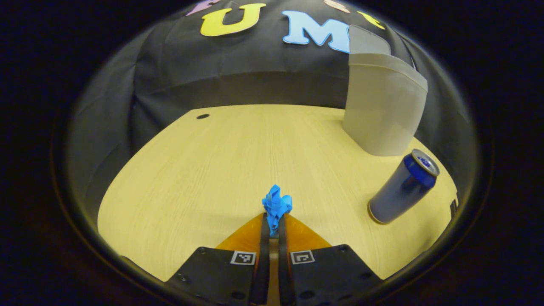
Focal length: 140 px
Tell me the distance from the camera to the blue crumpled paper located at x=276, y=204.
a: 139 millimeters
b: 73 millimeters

a

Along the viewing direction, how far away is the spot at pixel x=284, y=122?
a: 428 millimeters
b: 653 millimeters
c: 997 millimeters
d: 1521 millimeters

a

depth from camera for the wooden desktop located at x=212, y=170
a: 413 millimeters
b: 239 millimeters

b

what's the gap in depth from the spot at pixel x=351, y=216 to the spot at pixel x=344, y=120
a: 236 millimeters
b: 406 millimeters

a

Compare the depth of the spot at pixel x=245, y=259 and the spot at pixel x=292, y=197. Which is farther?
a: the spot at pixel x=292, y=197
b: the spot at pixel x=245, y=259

a

